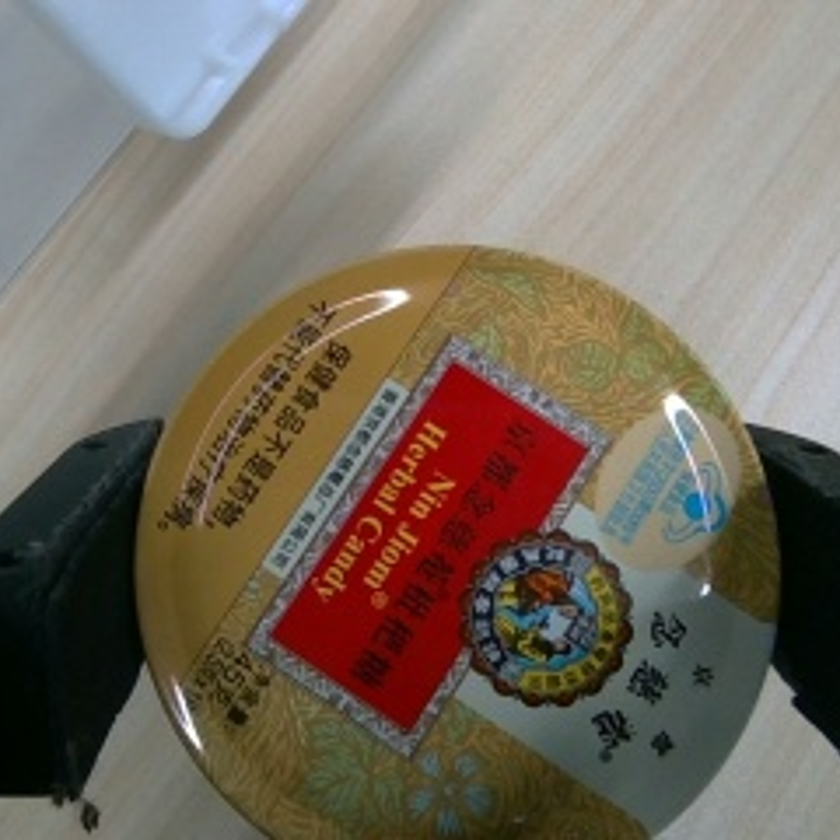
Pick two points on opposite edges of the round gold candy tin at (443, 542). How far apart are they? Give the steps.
Real size ≈ 6.6 cm
Opposite edges: (141, 542), (775, 542)
Apparent size = 775 − 141 = 634 px
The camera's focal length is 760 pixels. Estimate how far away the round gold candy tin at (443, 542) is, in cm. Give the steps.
Distance = focal length × real size ÷ apparent size = 760 × 6.6 ÷ 634 = 7.9 cm
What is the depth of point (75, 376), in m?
0.161
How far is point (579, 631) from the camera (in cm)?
7.6
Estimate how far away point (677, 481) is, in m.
0.078
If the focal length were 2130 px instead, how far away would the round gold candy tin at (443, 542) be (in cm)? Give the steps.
Distance = focal length × real size ÷ apparent size = 2130 × 6.6 ÷ 634 = 22.2 cm
